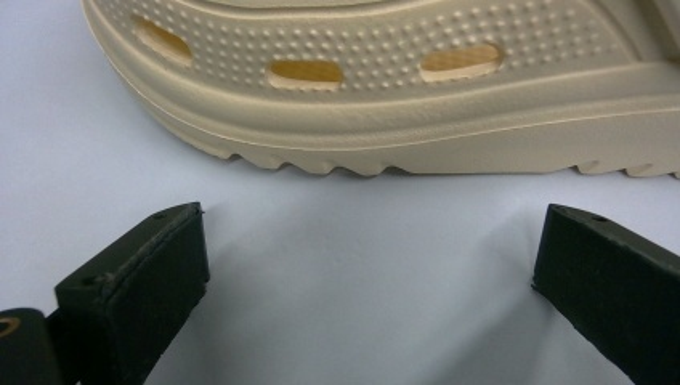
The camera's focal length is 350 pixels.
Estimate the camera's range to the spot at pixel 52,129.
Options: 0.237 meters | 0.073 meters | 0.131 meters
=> 0.131 meters
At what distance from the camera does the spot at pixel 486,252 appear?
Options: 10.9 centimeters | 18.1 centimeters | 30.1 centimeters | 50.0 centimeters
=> 10.9 centimeters
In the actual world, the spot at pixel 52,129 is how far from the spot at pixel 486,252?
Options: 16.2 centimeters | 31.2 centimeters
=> 16.2 centimeters
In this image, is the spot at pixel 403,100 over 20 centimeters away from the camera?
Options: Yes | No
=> No
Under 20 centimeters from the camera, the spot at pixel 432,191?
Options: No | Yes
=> Yes
